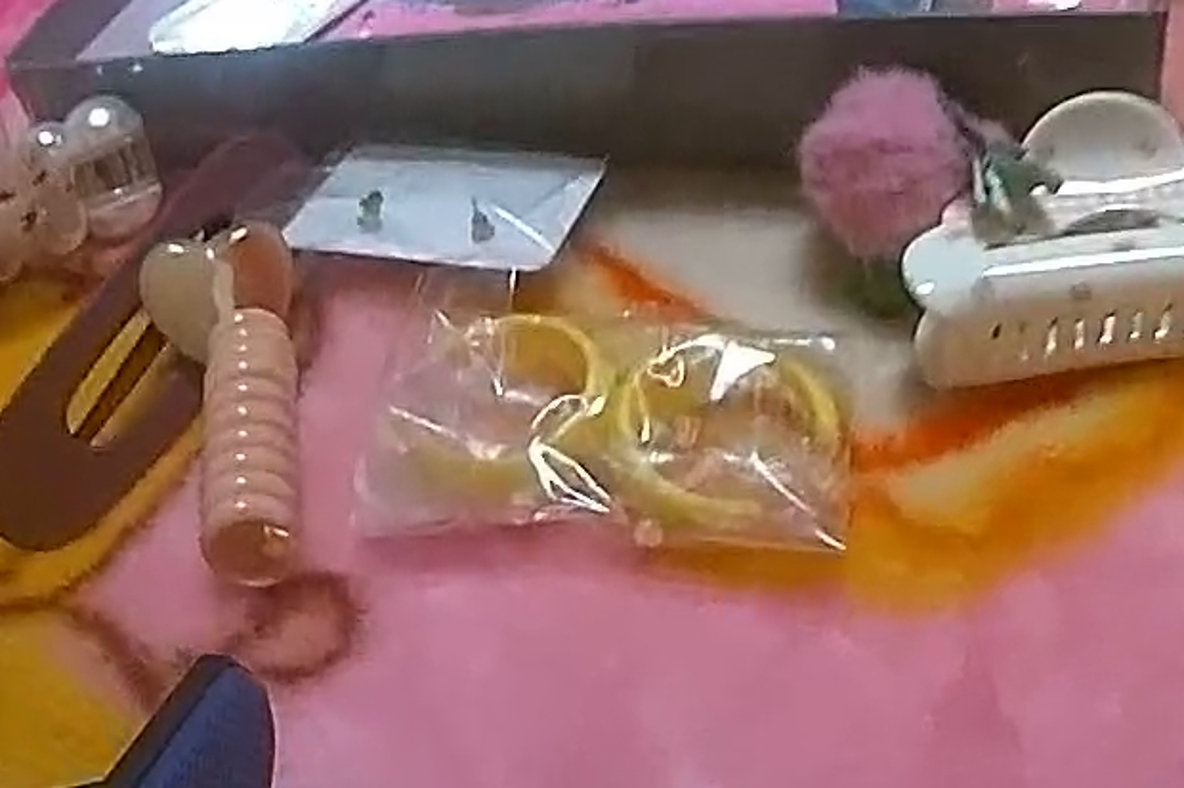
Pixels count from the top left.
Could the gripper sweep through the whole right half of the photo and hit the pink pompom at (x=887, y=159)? yes
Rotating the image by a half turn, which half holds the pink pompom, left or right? left
